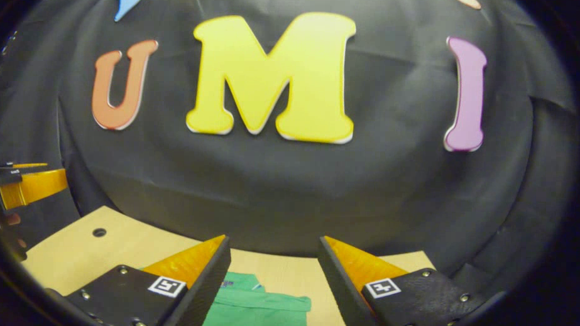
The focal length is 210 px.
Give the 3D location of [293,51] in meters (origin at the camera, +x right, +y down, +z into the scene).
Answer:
(0.011, -0.242, 0.333)

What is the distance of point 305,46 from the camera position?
32.9 cm

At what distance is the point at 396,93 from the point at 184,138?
0.458m

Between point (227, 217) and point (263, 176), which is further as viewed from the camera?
point (227, 217)

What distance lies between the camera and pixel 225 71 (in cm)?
35.3

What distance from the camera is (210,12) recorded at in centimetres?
31.8

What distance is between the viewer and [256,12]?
0.316 metres

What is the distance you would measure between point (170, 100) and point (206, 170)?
20.5 cm

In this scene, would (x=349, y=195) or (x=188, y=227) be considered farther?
(x=188, y=227)

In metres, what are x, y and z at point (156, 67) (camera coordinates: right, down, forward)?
(-0.328, -0.265, 0.361)

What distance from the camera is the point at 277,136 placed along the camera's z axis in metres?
0.382

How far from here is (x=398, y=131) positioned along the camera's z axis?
352 millimetres

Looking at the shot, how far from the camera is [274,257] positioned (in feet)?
1.567

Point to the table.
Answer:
[99, 232]

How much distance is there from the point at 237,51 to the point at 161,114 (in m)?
0.240

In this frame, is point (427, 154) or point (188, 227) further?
point (188, 227)

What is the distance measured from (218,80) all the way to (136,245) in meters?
0.542

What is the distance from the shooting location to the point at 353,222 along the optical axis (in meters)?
0.429
